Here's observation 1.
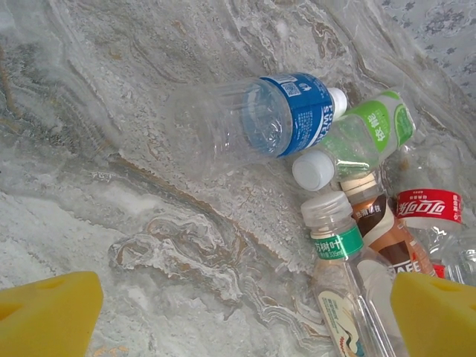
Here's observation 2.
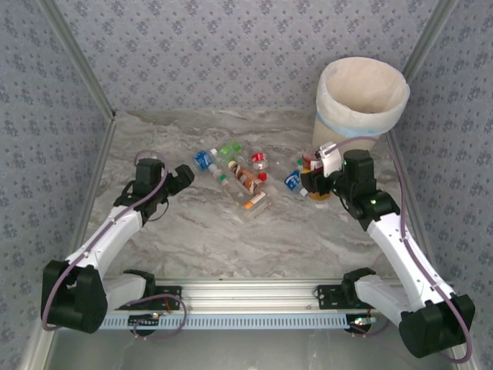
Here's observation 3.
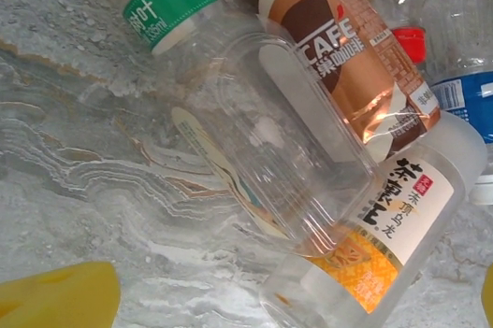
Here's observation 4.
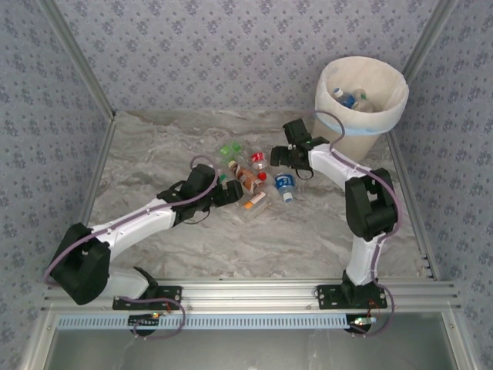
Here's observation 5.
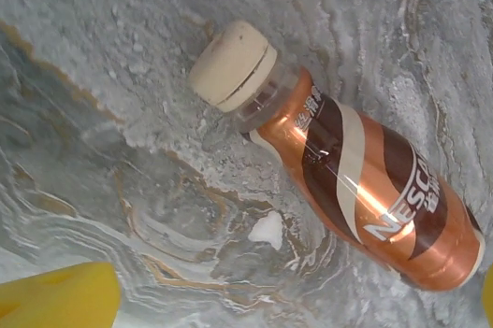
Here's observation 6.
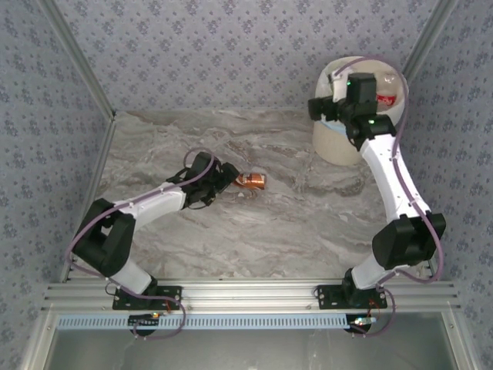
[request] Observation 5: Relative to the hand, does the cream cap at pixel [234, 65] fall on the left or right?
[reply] Left, judging by the image.
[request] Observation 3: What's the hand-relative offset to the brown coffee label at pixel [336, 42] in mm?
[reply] Go 18 millimeters to the right, 40 millimeters up and 111 millimeters forward.
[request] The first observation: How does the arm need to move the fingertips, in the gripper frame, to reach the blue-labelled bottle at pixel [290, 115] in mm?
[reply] Go 31 millimeters to the right, 23 millimeters up and 136 millimeters forward.
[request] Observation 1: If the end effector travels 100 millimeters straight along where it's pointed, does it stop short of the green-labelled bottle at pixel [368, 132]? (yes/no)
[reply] Yes.
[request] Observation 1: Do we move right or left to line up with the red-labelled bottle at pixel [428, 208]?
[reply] Hmm, right.
